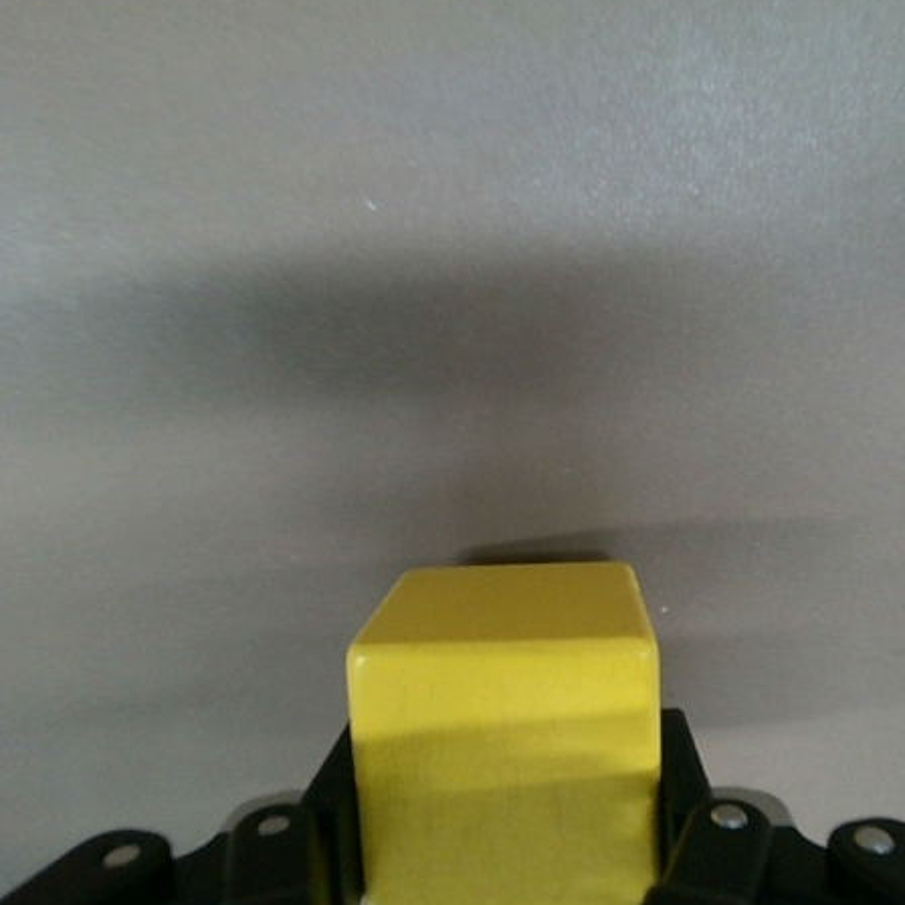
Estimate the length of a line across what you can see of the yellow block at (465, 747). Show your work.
Real span ≈ 4.8 cm
Edges: (355, 752), (657, 741)
Apparent span = √((657 - 355)² + (752 - 741)²) = 302 px
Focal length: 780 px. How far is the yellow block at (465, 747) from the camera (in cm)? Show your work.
Distance from the camera = focal length × real span / apparent span = 780 × 4.8 / 302 = 12.4 cm
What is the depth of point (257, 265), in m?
0.160
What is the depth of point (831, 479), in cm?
17.1
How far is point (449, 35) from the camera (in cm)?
14.8
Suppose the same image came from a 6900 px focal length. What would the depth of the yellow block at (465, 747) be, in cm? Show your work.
Distance from the camera = focal length × real span / apparent span = 6900 × 4.8 / 302 = 109.7 cm
